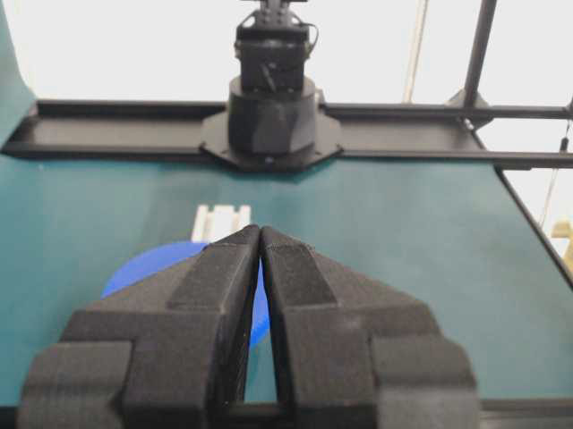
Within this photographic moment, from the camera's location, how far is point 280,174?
77.8cm

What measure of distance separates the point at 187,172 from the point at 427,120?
426 mm

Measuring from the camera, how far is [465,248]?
0.640m

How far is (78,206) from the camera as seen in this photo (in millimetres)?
693

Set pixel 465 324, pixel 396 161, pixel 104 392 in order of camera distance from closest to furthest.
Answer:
1. pixel 104 392
2. pixel 465 324
3. pixel 396 161

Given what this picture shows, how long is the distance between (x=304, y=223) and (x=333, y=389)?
593 millimetres

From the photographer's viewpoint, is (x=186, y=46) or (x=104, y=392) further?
(x=186, y=46)

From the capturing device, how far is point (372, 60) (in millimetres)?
1249

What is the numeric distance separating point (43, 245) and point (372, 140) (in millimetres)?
501

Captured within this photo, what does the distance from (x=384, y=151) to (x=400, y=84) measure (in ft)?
1.685

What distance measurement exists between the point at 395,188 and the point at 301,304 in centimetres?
67.4

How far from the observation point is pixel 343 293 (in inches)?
4.06

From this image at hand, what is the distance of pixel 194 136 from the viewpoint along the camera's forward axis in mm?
871

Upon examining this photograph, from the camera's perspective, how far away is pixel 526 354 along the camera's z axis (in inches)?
19.90

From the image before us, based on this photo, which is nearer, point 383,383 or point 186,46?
point 383,383

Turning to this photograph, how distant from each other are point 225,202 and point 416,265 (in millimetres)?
246

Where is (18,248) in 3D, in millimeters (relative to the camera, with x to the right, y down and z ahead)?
(-280, 40, 616)

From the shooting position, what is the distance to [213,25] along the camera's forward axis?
1.156m

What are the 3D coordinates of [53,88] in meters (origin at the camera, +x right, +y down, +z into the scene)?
(-0.469, -0.259, 1.195)

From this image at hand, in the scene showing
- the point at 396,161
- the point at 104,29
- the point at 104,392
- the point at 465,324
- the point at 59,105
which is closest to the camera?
the point at 104,392

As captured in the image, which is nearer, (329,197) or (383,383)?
(383,383)

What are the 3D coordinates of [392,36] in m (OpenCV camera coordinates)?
(0.249, -0.375, 1.219)

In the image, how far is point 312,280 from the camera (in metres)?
0.111
